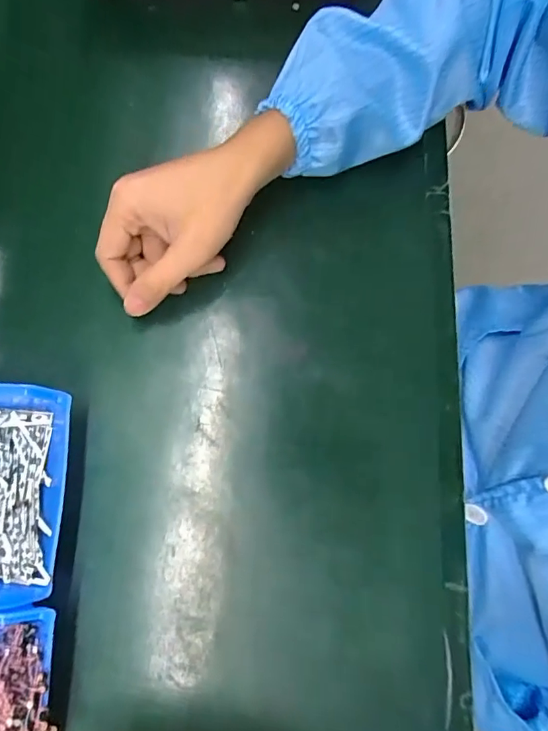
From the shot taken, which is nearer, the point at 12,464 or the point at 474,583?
the point at 12,464

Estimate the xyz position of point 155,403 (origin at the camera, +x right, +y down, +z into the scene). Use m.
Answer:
(-0.089, 0.028, 0.341)

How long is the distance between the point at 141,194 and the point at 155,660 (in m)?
0.294

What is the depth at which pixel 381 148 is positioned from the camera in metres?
0.366

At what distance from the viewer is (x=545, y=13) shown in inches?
12.33

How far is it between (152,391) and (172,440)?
0.125ft

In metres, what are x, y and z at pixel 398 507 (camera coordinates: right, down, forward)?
(0.075, 0.093, 0.334)

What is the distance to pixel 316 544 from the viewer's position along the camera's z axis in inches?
12.91

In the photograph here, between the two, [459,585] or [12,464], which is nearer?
[12,464]

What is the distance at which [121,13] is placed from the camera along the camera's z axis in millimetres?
422

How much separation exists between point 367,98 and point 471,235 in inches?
38.83

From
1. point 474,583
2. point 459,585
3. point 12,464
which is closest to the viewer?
point 12,464

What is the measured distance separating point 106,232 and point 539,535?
35.5 cm

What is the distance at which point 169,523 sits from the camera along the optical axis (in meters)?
0.320

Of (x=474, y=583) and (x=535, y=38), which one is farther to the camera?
(x=474, y=583)

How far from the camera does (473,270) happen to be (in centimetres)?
127.1

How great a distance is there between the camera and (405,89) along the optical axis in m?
0.337

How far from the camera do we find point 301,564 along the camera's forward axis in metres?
0.325

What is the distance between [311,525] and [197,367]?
0.132 meters

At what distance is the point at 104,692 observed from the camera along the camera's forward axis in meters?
0.301

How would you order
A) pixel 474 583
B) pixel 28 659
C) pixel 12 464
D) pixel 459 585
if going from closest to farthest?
1. pixel 28 659
2. pixel 12 464
3. pixel 459 585
4. pixel 474 583

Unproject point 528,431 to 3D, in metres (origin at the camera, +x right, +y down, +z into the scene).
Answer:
(0.168, 0.046, 0.365)

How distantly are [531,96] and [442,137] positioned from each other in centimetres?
7.0
